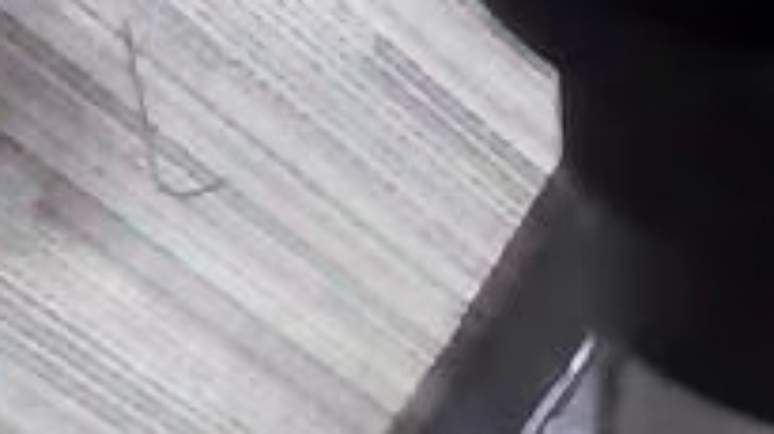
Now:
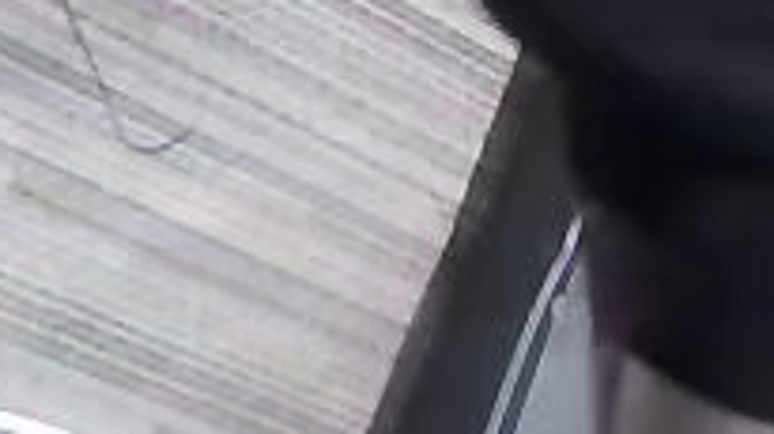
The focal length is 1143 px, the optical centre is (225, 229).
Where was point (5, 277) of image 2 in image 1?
[14, 290]
